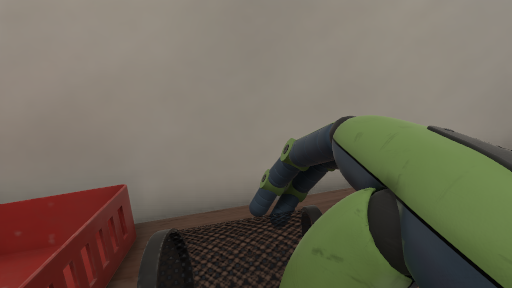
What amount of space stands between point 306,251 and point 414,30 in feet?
1.22

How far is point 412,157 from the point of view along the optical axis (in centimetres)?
7.6

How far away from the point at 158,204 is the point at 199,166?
0.07 m

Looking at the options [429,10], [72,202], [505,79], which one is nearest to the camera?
[72,202]

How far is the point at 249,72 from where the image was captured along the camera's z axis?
36.5 centimetres

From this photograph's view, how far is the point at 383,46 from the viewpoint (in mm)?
368

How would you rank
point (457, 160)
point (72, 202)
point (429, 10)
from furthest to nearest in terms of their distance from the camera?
1. point (429, 10)
2. point (72, 202)
3. point (457, 160)

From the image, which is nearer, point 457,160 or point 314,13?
point 457,160

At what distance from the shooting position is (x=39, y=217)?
335 mm

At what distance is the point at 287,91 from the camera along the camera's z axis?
372 mm

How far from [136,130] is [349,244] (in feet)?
1.13

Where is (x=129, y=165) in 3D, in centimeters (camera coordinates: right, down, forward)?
(-16.0, 2.7, 38.0)

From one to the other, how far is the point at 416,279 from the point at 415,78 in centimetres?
37.3

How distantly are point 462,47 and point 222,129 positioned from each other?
1.032 feet

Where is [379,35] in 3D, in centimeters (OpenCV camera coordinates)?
(14.9, -13.1, 36.5)

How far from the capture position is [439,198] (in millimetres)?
62

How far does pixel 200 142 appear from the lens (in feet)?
1.25

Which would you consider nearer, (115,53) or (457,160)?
(457,160)

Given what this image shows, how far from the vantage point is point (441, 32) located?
368 millimetres

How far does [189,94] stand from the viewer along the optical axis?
0.37m

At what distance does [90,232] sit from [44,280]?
0.197 ft

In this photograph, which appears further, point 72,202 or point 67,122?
point 67,122

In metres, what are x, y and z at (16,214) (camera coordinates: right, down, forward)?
(-0.264, 0.078, 0.333)
